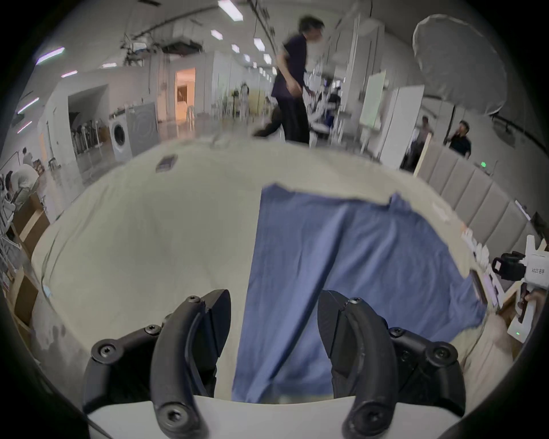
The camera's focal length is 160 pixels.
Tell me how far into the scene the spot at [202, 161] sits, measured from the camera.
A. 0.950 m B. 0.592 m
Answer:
B
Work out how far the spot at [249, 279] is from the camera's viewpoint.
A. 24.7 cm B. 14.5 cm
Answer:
A
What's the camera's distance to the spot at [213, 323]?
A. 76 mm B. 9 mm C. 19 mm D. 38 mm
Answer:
A
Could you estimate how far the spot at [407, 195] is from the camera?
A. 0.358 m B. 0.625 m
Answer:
B
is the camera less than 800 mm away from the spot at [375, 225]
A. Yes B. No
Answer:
A
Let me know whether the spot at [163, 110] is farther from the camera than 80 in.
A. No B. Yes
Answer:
B
